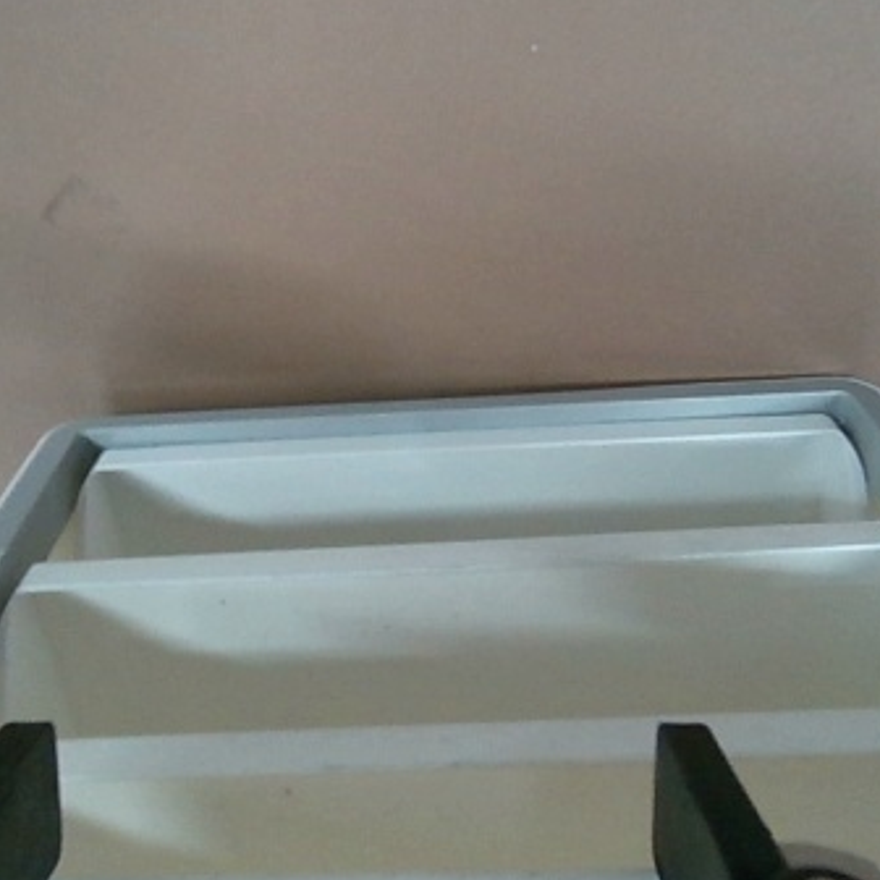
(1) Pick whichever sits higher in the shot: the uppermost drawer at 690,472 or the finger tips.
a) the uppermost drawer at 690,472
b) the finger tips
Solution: a)
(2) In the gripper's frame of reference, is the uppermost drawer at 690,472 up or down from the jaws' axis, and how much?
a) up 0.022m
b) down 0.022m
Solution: a)
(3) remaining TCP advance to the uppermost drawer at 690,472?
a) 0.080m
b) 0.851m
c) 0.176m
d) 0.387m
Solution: c)
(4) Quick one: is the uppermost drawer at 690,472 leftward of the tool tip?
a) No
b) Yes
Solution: a)
